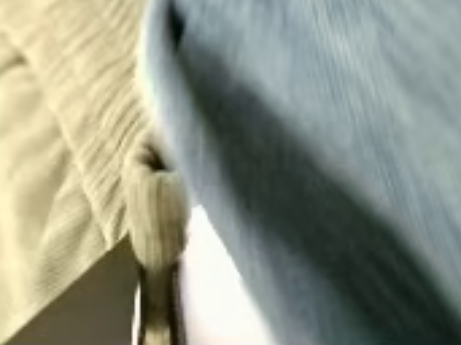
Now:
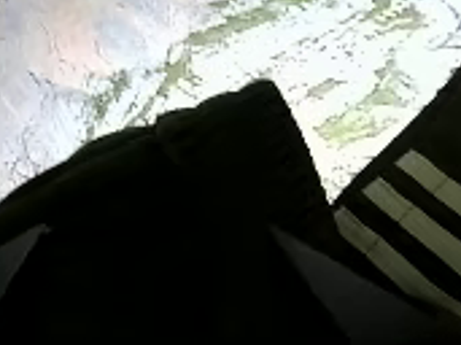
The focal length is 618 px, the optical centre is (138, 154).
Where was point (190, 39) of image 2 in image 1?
out of view
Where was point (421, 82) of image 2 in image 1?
out of view
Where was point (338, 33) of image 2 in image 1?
out of view
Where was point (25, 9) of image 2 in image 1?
out of view
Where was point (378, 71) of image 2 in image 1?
out of view
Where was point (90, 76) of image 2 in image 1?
out of view
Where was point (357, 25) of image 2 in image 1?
out of view
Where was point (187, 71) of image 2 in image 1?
out of view
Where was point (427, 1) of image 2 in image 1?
out of view
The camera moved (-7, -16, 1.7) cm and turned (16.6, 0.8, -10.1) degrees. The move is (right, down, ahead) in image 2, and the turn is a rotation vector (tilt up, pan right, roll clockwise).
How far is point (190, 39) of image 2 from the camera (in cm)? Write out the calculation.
Same point in image 1: out of view, so can't triangulate
Estimated depth ≈ 37.1 cm
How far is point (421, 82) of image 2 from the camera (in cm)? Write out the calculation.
Same point in image 1: out of view, so can't triangulate
Estimated depth ≈ 31.2 cm
